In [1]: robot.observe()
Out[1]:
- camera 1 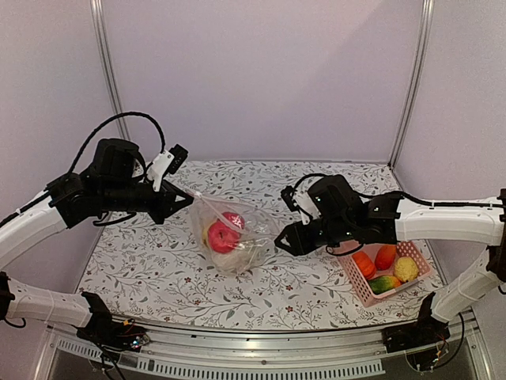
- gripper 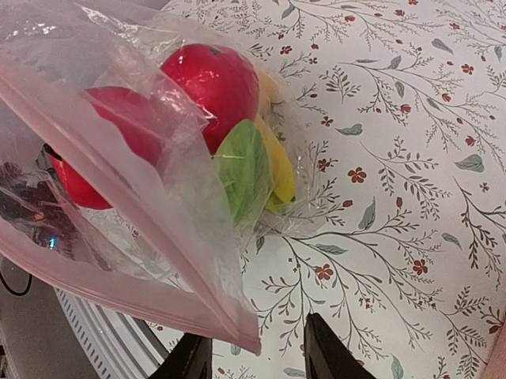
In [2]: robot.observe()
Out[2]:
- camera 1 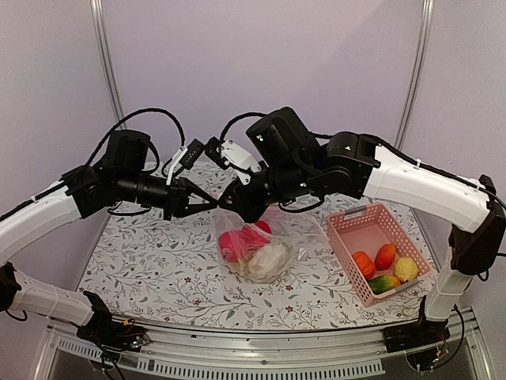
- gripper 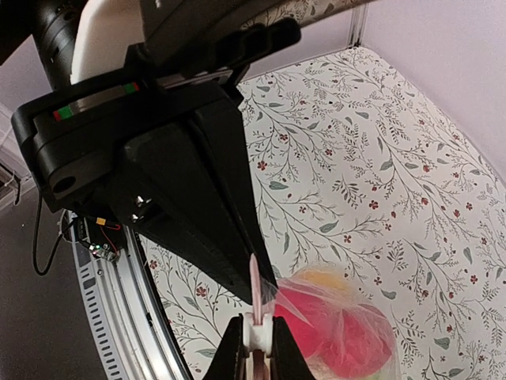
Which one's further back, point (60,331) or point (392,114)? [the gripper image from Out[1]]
Point (60,331)
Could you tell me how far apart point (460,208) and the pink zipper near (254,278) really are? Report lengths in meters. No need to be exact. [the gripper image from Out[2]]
About 0.50 m
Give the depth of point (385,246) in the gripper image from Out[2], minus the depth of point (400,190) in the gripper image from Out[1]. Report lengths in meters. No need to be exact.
0.16 m
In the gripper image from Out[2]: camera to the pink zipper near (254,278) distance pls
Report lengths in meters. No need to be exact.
About 0.09 m
